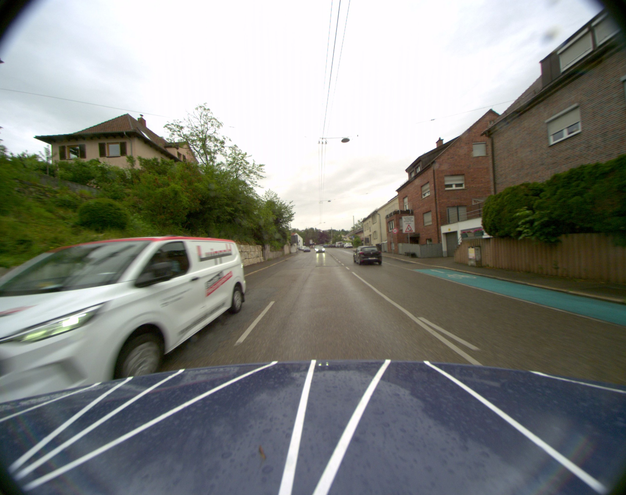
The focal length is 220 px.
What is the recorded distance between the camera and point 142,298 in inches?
107

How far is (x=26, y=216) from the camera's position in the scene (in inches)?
290

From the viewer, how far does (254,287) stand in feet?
32.9

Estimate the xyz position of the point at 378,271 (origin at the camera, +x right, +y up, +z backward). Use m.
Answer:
(4.12, -1.38, -14.20)

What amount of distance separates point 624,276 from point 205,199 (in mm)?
19288

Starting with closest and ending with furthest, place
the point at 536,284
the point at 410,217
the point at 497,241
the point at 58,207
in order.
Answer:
the point at 536,284 → the point at 58,207 → the point at 497,241 → the point at 410,217

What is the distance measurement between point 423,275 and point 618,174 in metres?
7.14

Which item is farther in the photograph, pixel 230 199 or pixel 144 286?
pixel 230 199

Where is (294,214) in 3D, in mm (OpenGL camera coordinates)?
(-3838, 6695, -41813)

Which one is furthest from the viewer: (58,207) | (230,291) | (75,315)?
(58,207)

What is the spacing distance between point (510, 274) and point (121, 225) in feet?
57.1

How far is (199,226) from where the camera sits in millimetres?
15724

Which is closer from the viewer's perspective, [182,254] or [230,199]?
[182,254]

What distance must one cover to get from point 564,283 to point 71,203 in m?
20.1

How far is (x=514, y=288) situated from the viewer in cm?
833

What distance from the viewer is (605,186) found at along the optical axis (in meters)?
6.49

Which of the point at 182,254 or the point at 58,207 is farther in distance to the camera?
the point at 58,207

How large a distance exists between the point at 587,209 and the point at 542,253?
2.50 metres

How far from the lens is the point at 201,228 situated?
626 inches

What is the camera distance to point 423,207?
2303 centimetres

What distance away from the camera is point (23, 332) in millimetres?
1979

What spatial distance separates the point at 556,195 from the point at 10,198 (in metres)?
17.8

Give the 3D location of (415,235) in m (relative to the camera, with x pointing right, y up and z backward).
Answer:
(11.65, 1.63, -25.22)
